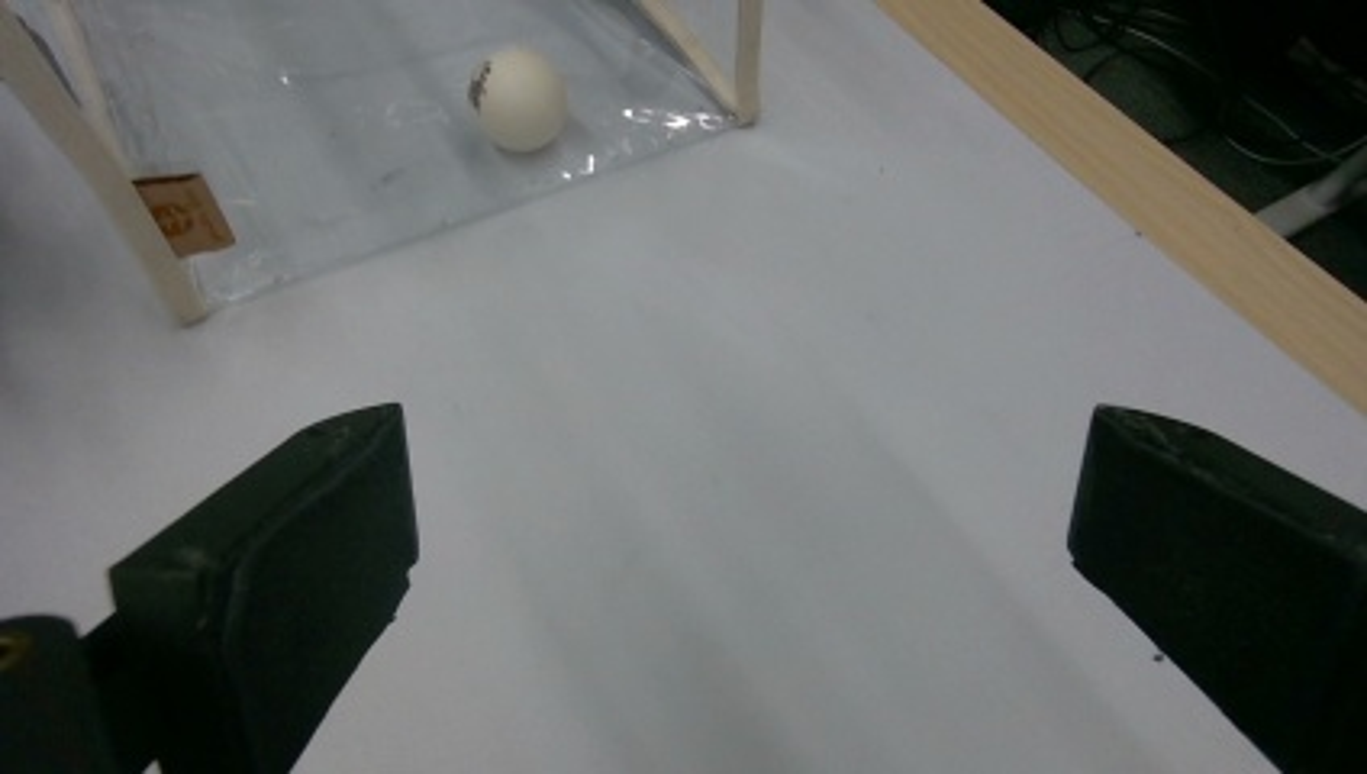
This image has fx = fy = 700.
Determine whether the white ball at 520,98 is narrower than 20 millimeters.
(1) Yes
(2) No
(2)
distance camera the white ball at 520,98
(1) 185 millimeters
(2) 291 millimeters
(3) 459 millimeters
(2)
